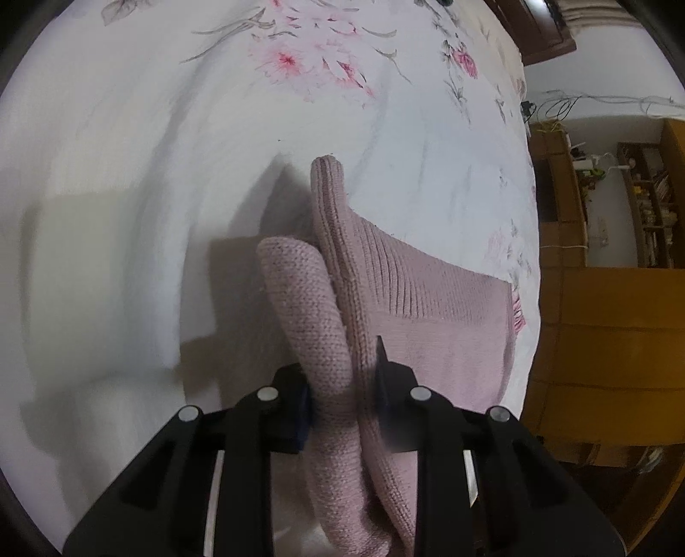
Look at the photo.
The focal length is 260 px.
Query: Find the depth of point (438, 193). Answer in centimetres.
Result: ~27 cm
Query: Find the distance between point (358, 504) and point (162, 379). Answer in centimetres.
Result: ~11 cm
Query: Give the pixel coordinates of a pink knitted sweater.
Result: (432, 317)
